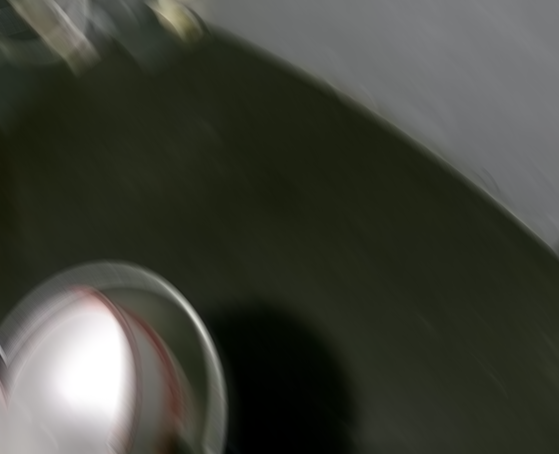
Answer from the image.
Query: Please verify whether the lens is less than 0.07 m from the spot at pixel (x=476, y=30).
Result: no
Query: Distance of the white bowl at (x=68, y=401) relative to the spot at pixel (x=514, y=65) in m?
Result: roughly 0.211 m
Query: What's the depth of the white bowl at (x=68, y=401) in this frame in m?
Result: roughly 0.156 m
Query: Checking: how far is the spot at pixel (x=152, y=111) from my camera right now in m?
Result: roughly 0.430 m
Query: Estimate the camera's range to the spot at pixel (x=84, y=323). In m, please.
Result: roughly 0.164 m
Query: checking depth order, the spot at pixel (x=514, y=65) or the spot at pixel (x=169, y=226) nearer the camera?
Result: the spot at pixel (x=514, y=65)
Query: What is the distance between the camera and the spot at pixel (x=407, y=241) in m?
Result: roughly 0.246 m
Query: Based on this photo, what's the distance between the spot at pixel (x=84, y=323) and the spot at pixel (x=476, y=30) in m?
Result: roughly 0.190 m
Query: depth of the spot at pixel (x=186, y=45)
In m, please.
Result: roughly 0.487 m
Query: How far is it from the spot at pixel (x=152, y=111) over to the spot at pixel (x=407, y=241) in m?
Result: roughly 0.278 m
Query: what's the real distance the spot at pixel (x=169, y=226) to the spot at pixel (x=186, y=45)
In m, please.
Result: roughly 0.253 m
